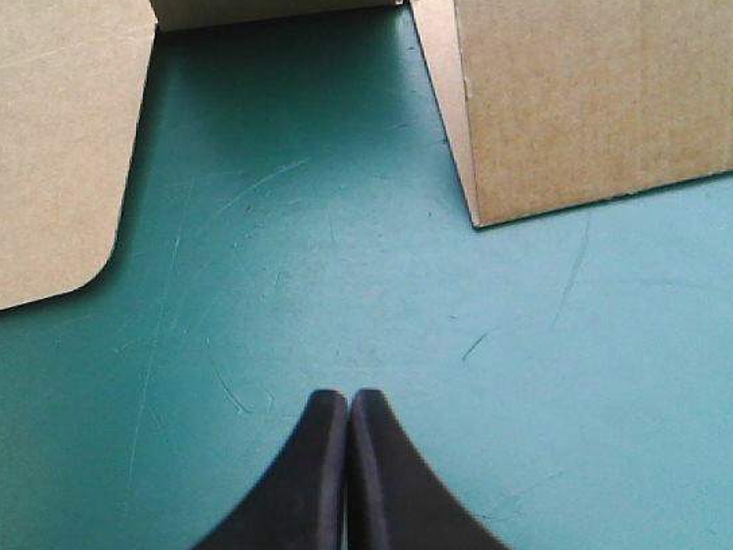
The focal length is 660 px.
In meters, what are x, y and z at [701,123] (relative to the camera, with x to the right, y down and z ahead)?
(0.112, -0.051, 0.229)

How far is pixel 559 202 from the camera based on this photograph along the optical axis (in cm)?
23.6

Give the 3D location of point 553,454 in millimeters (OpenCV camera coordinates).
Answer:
(58, 56, 213)

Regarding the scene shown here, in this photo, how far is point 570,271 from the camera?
0.231 metres

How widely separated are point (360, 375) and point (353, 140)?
0.290ft

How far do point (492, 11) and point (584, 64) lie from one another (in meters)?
0.035

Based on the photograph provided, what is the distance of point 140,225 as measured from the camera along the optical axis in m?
0.243

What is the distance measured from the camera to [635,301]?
0.227 metres

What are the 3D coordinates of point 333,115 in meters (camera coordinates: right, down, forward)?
(-0.013, -0.061, 0.253)

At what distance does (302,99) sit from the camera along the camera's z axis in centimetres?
25.6

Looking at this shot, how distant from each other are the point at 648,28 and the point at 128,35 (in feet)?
0.630

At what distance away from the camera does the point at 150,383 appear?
8.84 inches

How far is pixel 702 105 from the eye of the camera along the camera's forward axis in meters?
0.226

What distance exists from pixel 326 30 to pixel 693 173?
146mm

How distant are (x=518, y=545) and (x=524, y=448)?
0.093ft

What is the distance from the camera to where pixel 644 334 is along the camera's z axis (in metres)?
0.223

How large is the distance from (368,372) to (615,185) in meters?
0.107

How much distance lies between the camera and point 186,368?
226mm
